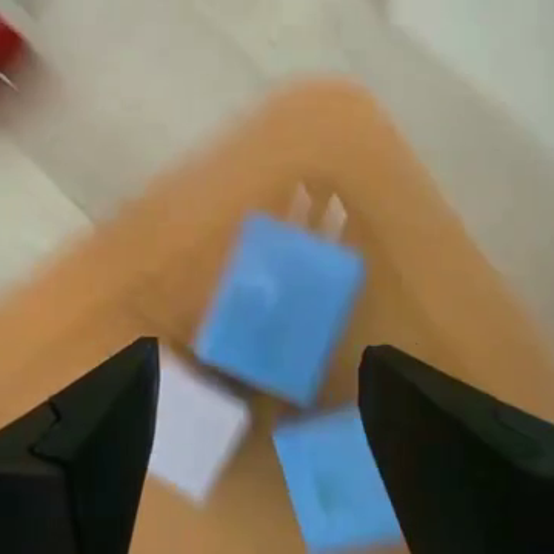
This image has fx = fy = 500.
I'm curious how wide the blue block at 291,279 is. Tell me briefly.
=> The real width of the blue block at 291,279 is roughly 4.5 cm.
